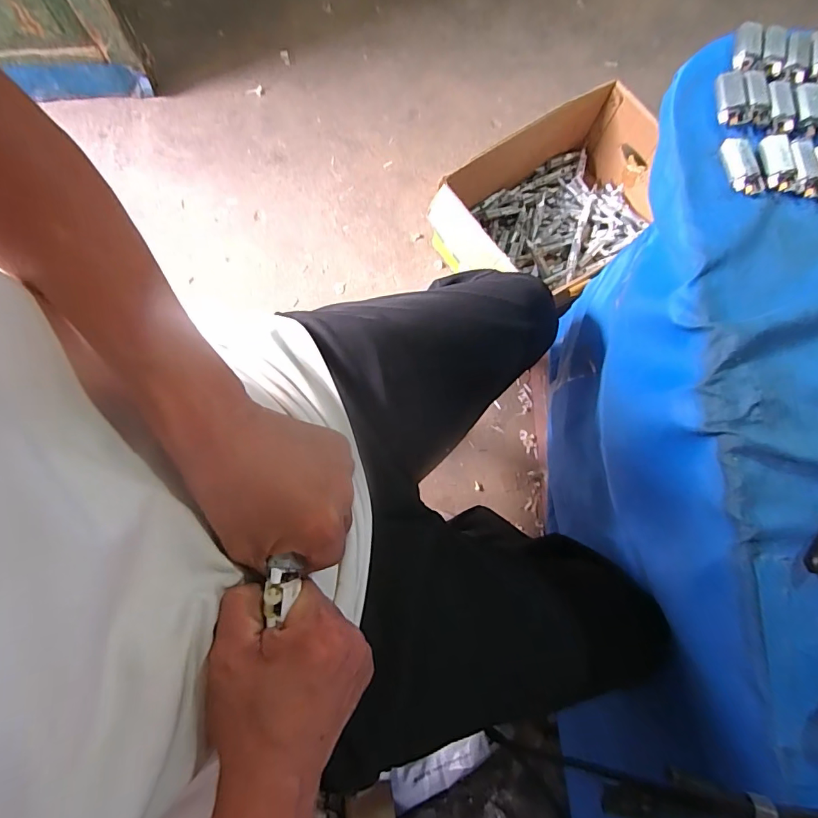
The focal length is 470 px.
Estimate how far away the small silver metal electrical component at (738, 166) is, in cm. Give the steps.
Opposite edges: (730, 138), (751, 195)
Physical size ~ 4.8 cm
Size in the image = sqrt((751 - 730)**2 + (195 - 138)**2) = 61 px
Distance from the camera = focal length * physical size / size in the image = 470 * 4.8 / 61 = 37.0 cm
